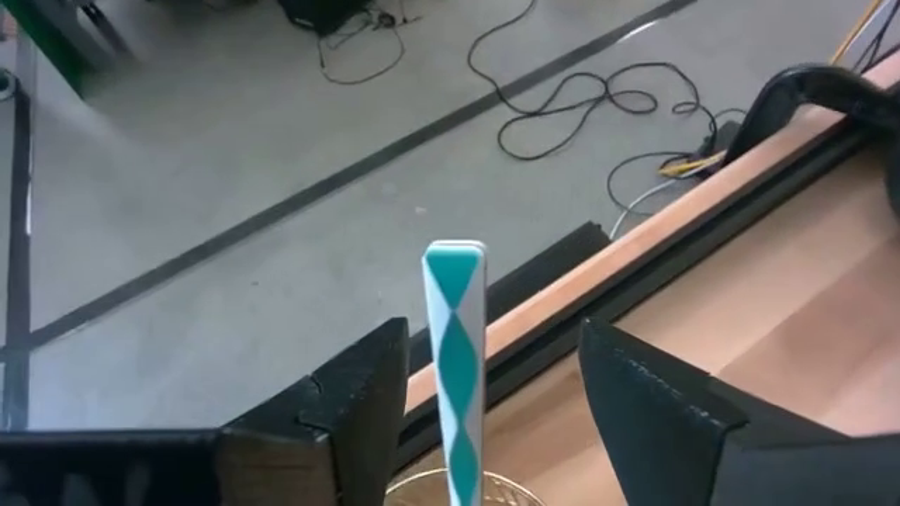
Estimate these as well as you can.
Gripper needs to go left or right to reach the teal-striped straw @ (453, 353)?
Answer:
left
